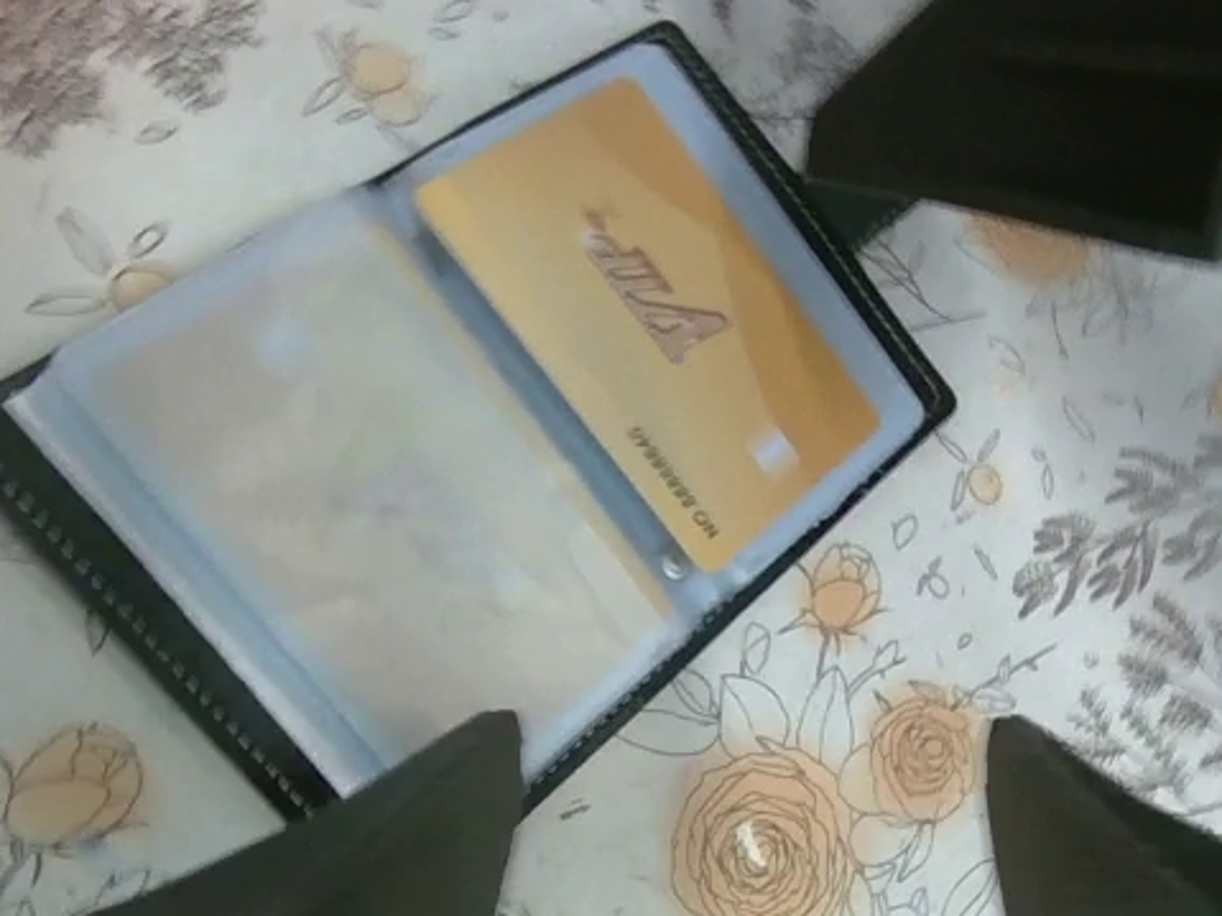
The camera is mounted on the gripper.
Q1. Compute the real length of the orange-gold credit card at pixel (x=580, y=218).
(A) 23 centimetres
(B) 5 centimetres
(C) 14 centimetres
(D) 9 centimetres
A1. D

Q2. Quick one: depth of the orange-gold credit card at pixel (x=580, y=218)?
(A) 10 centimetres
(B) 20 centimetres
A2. B

